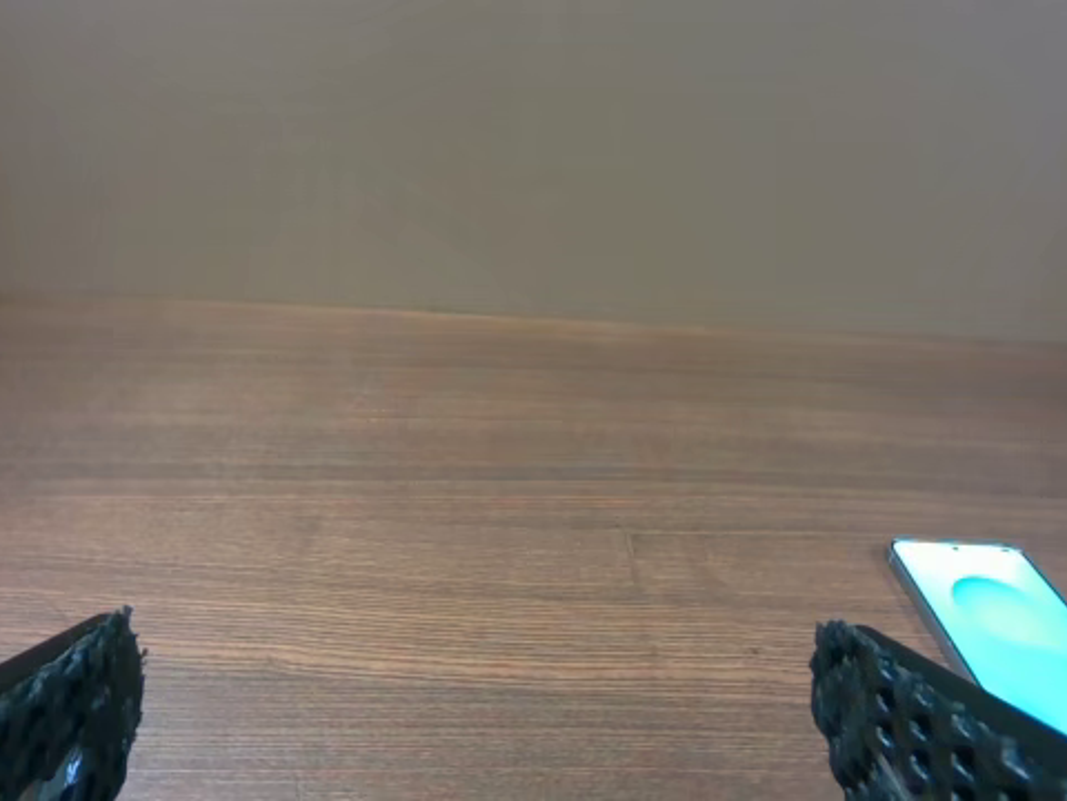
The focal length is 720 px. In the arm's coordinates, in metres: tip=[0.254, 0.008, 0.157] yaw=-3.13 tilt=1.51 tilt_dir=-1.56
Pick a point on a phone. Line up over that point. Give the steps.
Phone: pixel (1036, 666)
Where the gripper would land: below the image
Offset right in the image ≈ 0.248 m
Offset up in the image ≈ 0.149 m
Image right, in the arm's axes = (cos(yaw), sin(yaw)) = (cos(-3.13), sin(-3.13)) = (-1.000, -0.012)
Image up, in the arm's axes = (-sin(yaw), cos(yaw)) = (0.012, -1.000)
Move = offset right × image right + offset up × image up = 0.248 × (-1.000, -0.012) + 0.149 × (0.012, -1.000) = (-0.246, -0.152) m
New position = tip + move = (0.254, 0.008) + (-0.246, -0.152) = (0.008, -0.144) m
Distance to move = √((-0.246)² + (-0.152)²) = 0.289 m
Lined up to begin with (within 0.02 m)? 0.289 ≥ 0.02, so no
